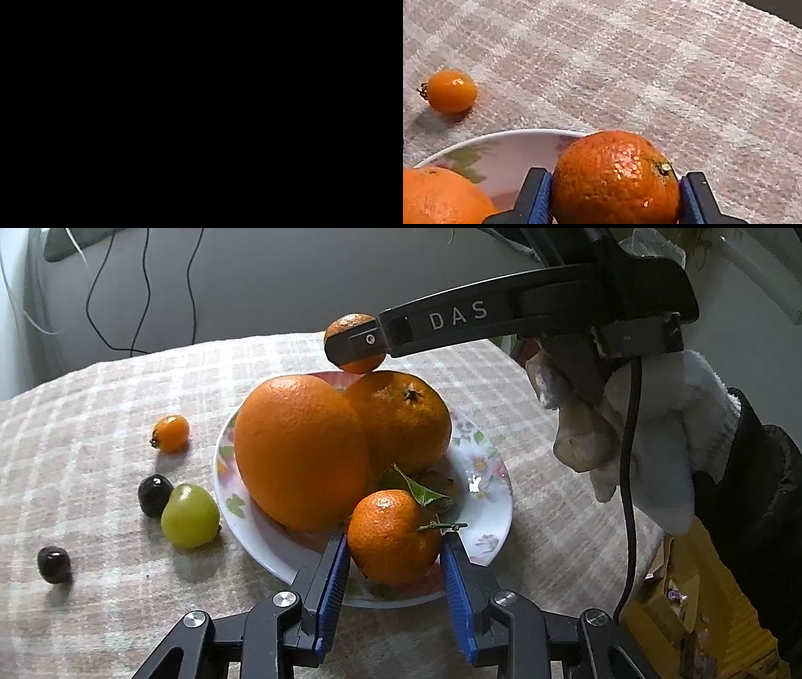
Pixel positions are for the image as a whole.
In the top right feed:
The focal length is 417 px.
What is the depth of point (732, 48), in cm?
24.5
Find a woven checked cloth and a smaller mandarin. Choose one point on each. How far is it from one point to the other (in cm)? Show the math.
Woven checked cloth: at (676, 29), depth ≈ 25.7 cm
Smaller mandarin: at (616, 194), depth ≈ 10.4 cm
Gap across the image ≈ 7.2 cm
Depth gap = 25.7 - 10.4 = 15.3 cm
Total distance = √(gap across the image² + depth gap²) = √(7.2² + 15.3²) = 16.9 cm
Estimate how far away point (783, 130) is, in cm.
21.0
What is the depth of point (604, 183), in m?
0.106
